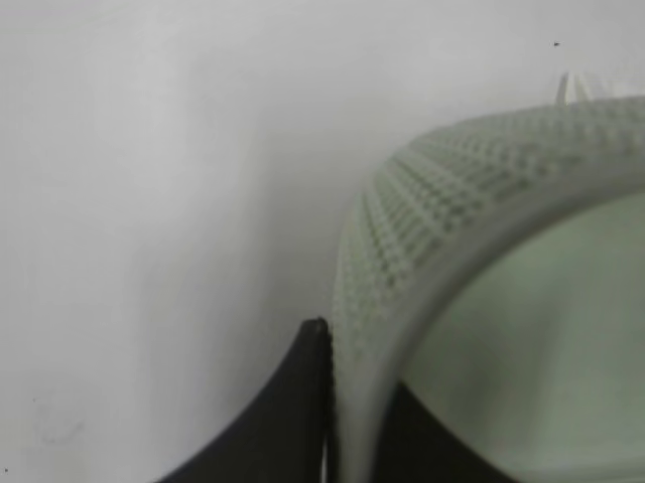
1. If I'm looking through this camera, how far away is the point at x=120, y=339? In centimetres, please. A rough figure will do. Return JSON.
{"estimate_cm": 18}
2. Distance from camera to the point at x=132, y=290 minus distance to the point at x=400, y=431: what is it? In centimetres, please. A rough figure will do. Return JSON.
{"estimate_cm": 10}
3. In this picture, how far from the camera is the point at x=13, y=196? In centimetres, please. A rough figure will do. Return JSON.
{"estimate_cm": 16}
4. how far is the point at x=132, y=290 from the point at x=13, y=196 in real life
In centimetres, please. A rough figure will do. Return JSON.
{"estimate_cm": 5}
5. Estimate the distance that separates the point at x=120, y=339 and the point at x=227, y=213. In centimetres, please. A rough figure will do. Return JSON.
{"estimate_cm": 6}
6. What's the depth to the point at x=328, y=155? In centimetres, please. A rough figure will do. Return JSON.
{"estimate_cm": 17}
